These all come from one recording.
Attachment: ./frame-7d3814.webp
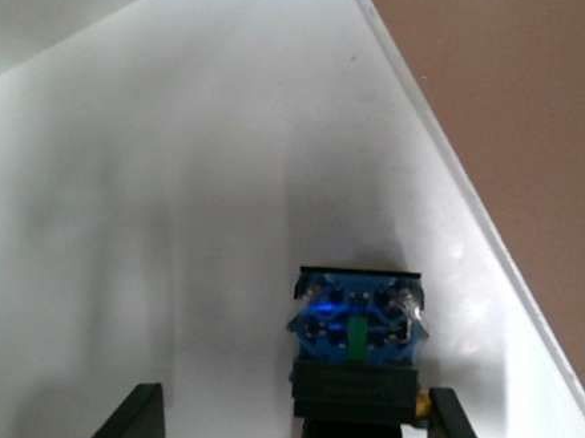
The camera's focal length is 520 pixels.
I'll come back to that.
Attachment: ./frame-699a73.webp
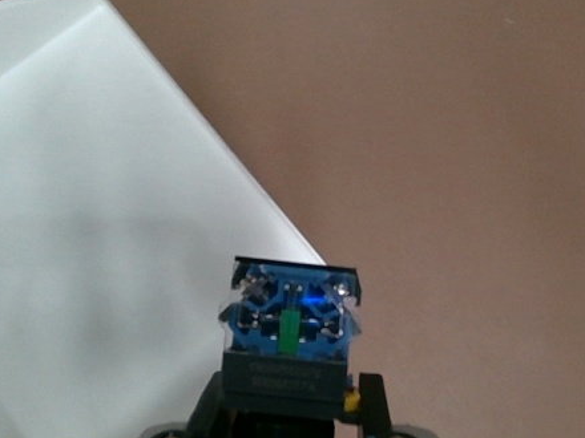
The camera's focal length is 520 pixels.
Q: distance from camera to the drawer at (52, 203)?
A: 12.8in
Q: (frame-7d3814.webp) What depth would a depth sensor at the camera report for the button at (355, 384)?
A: 5.2in
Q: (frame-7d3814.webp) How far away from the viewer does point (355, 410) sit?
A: 5.2in
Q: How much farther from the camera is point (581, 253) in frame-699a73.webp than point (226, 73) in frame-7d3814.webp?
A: 13.2in
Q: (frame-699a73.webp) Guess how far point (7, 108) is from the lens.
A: 13.2in
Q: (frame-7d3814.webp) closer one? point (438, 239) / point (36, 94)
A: Point (438, 239)
